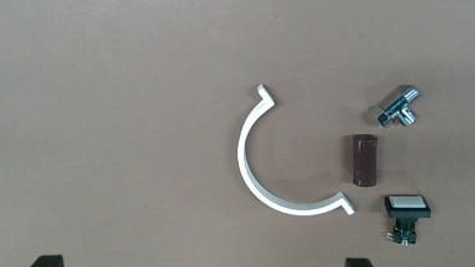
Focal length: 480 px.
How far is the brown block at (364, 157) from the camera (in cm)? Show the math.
Actual span ≈ 6.6 cm
Edges: (364, 134), (364, 187)
Apparent span = 187 − 134 = 53 px
Distance from the camera = focal length × actual span ÷ apparent span = 480 × 6.6 ÷ 53 = 59.8 cm
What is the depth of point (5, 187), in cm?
66.8
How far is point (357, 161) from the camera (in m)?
0.59
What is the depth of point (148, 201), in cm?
65.1
